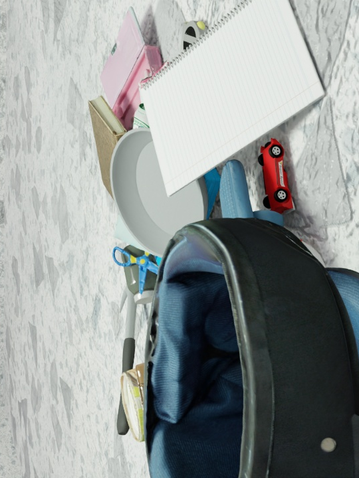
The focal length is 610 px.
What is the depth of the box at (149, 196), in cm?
99.4
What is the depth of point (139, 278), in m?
1.12
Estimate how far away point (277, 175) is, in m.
0.73
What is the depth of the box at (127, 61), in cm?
116.3
